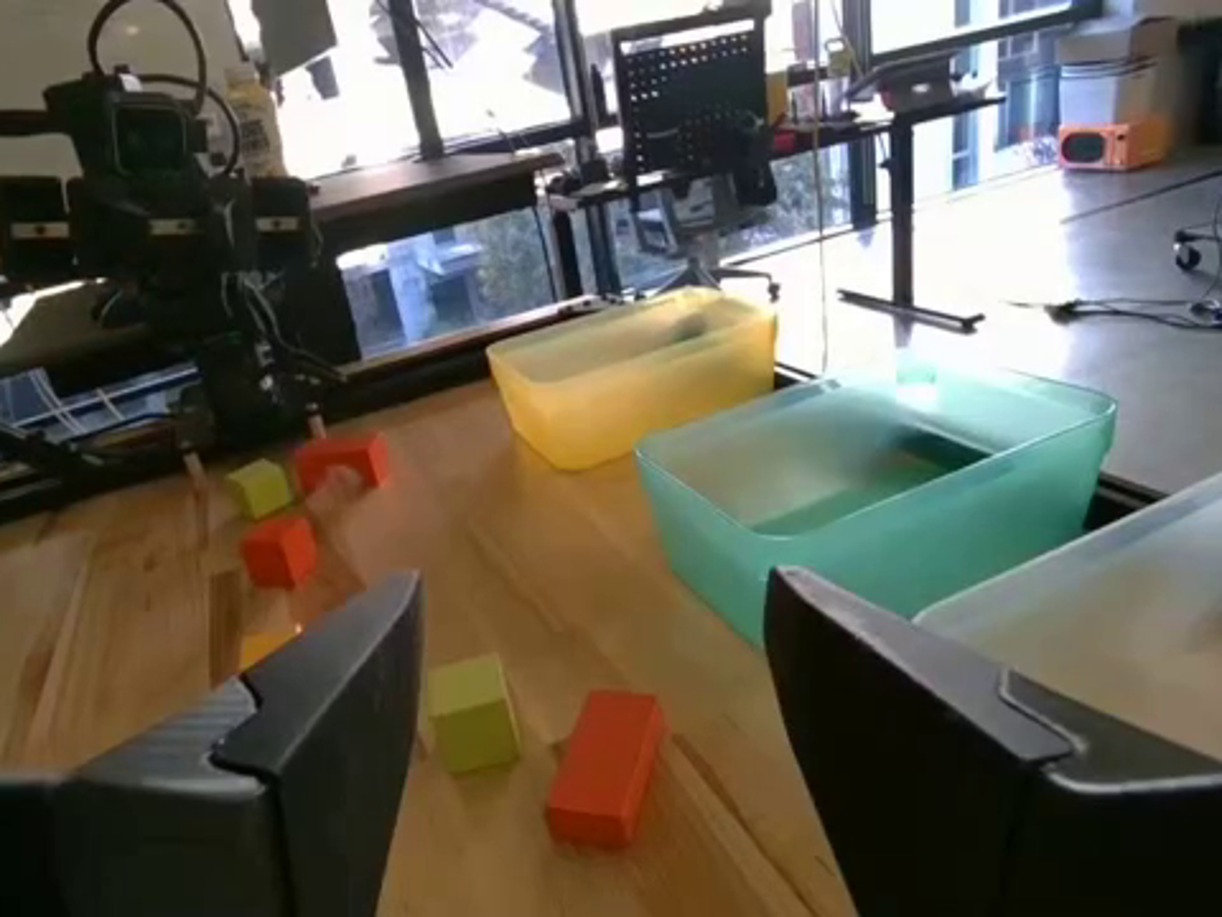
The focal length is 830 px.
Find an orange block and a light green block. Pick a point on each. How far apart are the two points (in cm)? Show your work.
Orange block: pixel (607, 762), depth ≈ 29.8 cm
Light green block: pixel (472, 714), depth ≈ 31.7 cm
Difference across the image ≈ 5.1 cm
Depth difference = 31.7 − 29.8 = 1.9 cm
Distance = √(difference across the image² + depth difference²) = √(5.1² + 1.9²) = 5.4 cm
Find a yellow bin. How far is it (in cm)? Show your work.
Location: (642, 368)
Edges: (511, 415), (776, 332)
Size in the image = √((776 − 511)² + (415 − 332)²) = 278 px
Actual size ≈ 19.1 cm
Distance = focal length × actual size / size in the image = 830 × 19.1 / 278 = 57.0 cm
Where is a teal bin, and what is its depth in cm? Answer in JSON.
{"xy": [884, 518], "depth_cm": 32.2}
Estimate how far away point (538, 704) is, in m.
0.355
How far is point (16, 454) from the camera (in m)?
0.665
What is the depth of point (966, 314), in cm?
322.7
